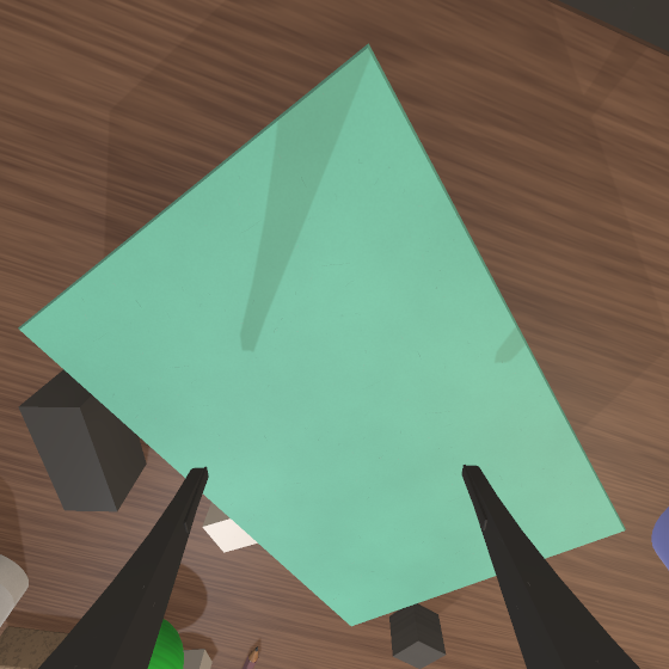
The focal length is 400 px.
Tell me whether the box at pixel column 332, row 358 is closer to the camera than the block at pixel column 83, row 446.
yes
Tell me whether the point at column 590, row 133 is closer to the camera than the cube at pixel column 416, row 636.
yes
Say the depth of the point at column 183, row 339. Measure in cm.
Relative to the camera, the point at column 183, row 339 sits at a depth of 14.2 cm.
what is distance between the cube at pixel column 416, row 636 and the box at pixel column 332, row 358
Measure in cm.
The straight-line distance between the cube at pixel column 416, row 636 and the box at pixel column 332, row 358 is 25.0 cm.
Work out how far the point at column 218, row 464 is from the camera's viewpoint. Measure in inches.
Along the camera's viewing axis, the point at column 218, row 464 is 6.6 in out.
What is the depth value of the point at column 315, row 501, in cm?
From the lens, the point at column 315, row 501 is about 17.6 cm away.
